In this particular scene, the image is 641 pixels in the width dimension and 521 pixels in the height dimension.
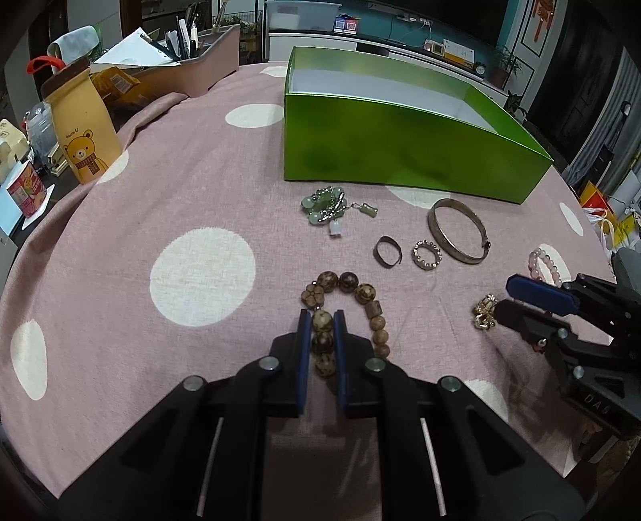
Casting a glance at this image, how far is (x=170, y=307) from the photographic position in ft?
0.41

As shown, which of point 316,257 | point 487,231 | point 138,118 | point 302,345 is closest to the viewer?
point 302,345

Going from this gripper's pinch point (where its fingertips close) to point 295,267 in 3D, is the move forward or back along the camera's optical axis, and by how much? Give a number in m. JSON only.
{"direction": "forward", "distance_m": 0.019}

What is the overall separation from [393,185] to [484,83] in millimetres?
2239

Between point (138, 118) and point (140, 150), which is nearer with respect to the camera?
point (140, 150)

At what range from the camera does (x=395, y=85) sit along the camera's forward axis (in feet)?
0.94

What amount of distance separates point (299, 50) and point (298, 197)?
0.762 feet

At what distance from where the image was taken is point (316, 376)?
11.5 centimetres

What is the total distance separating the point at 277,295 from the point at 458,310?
0.12m

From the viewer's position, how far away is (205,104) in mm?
269

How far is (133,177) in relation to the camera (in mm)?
179

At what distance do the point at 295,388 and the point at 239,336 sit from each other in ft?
0.20

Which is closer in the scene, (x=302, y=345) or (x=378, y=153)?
(x=302, y=345)

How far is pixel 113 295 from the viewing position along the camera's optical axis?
0.12 metres

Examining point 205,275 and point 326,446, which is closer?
point 326,446

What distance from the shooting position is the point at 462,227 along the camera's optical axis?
0.19 meters

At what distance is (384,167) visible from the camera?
7.18 inches

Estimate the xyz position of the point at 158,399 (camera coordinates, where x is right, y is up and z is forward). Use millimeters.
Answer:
(-87, -79, 94)

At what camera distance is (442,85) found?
0.28 meters

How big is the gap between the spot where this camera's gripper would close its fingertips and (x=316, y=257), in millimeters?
40

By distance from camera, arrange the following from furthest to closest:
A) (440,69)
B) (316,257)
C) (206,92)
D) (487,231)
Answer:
(440,69)
(206,92)
(487,231)
(316,257)

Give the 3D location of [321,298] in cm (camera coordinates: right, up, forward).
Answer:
(0.1, -2.5, 13.6)

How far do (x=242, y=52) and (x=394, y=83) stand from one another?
5.515 ft

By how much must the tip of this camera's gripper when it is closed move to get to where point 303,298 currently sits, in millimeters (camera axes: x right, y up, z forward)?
(-9, 10, 5)

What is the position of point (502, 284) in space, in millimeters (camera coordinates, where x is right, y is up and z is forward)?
(147, -25, 158)

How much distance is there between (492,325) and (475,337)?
19mm

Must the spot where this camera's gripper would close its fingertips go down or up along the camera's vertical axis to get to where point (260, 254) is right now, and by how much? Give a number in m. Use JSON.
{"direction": "up", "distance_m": 0.034}
